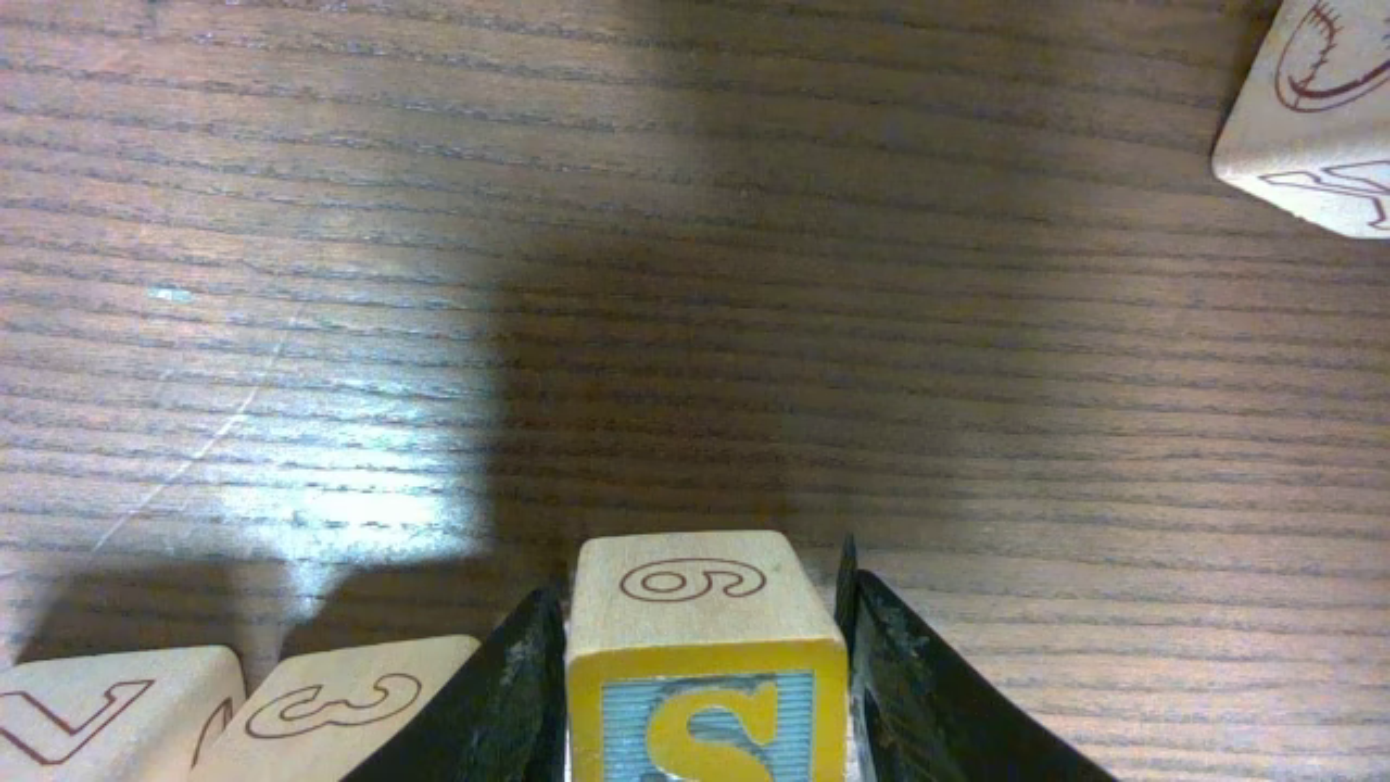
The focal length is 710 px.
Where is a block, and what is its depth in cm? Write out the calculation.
Pixel: (706, 670)
Edges: (565, 657), (845, 657)
Size in pixels = 845 - 565 = 280 px
True size: about 3.1 cm
Distance from the camera = focal length * true size / size in pixels = 710 * 3.1 / 280 = 7.9 cm
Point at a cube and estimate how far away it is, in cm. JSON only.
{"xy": [114, 717], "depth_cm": 8.3}
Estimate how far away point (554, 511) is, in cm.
9.9
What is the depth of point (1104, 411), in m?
0.104
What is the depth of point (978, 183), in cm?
9.7
